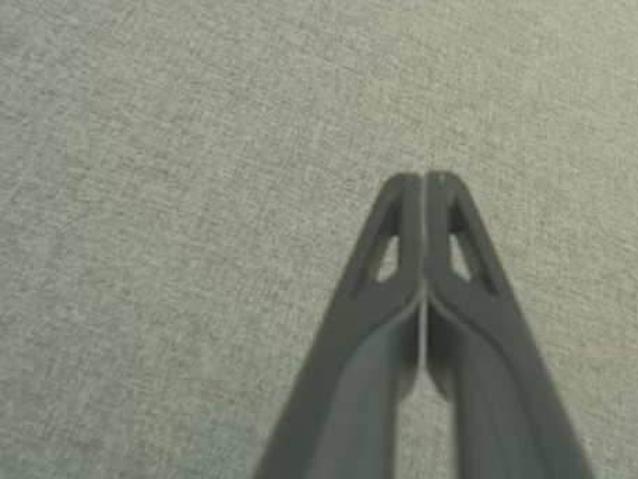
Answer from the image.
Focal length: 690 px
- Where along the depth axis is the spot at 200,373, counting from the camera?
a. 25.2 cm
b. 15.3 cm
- b
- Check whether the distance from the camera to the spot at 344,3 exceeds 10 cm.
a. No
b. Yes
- b
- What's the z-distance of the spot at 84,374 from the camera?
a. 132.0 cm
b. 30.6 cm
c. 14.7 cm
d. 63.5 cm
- c
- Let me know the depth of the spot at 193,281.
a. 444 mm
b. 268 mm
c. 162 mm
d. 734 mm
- c
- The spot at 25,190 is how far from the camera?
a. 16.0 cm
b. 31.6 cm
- a
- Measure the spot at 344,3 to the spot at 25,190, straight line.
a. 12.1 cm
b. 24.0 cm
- a
